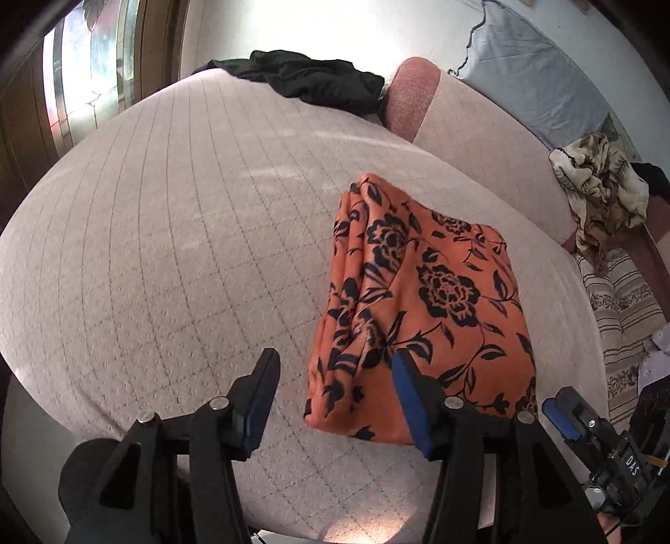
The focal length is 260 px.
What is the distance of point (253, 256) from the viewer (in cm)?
22.2

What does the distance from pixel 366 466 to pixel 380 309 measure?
0.12m

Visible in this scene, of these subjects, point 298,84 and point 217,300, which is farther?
point 298,84

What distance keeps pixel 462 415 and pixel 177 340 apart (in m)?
0.18

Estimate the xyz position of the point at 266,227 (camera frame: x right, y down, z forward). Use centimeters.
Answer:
(-6.9, -6.1, 24.5)

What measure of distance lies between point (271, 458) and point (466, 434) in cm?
14.2

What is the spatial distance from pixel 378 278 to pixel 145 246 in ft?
0.69

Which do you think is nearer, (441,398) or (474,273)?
(441,398)

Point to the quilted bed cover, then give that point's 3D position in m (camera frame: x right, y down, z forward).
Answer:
(176, 234), at (-0.149, -0.050, 0.205)

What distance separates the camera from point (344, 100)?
43.2 centimetres

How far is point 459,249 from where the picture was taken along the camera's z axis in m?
0.26

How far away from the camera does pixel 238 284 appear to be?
0.663 ft

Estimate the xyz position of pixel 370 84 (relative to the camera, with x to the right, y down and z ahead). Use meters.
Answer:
(0.084, -0.475, 0.454)

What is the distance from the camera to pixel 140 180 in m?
0.23

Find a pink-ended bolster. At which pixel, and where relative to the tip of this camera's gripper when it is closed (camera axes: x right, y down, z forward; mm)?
(408,96), offset (180, -501, 347)

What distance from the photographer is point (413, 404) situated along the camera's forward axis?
0.08 metres

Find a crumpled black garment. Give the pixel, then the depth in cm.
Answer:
(314,80), 40.3 cm

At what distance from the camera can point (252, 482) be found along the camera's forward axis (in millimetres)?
133

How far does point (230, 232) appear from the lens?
0.23m

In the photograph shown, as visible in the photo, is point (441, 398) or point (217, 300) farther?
point (217, 300)

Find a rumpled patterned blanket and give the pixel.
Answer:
(599, 188)
